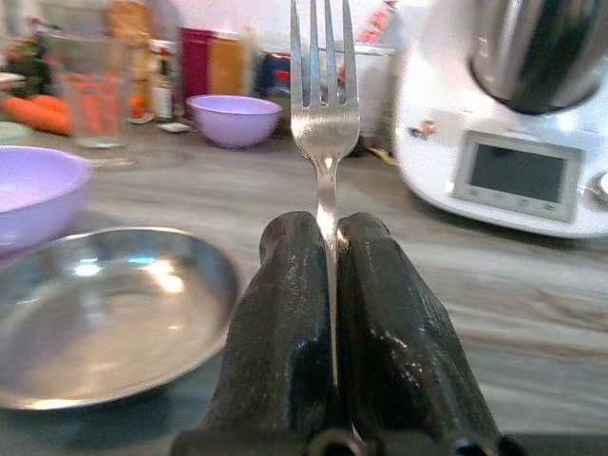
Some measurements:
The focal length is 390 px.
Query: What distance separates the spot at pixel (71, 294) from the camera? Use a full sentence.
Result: From the viewpoint of this photo, the spot at pixel (71, 294) is 9.6 inches away.
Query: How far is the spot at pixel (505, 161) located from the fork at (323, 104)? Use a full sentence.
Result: Measured point to point, the spot at pixel (505, 161) and the fork at (323, 104) are 14.3 inches apart.
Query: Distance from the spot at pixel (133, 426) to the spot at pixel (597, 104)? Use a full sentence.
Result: The straight-line distance between the spot at pixel (597, 104) and the spot at pixel (133, 426) is 20.5 inches.
